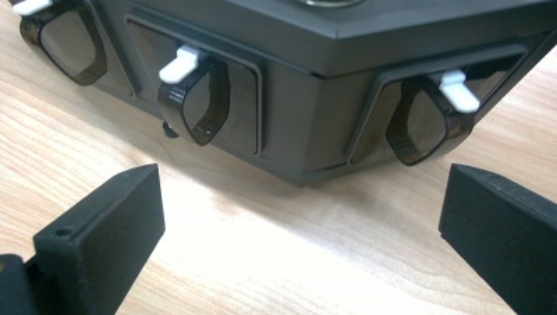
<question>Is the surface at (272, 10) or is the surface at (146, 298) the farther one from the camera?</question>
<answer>The surface at (146, 298)</answer>
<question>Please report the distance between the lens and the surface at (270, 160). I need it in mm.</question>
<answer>198 millimetres</answer>
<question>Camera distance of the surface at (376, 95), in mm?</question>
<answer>136 millimetres</answer>
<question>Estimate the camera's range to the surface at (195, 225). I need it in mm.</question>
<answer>216 millimetres</answer>
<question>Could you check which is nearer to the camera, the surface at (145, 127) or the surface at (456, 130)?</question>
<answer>The surface at (456, 130)</answer>
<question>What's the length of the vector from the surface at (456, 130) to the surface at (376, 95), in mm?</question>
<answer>44 millimetres</answer>
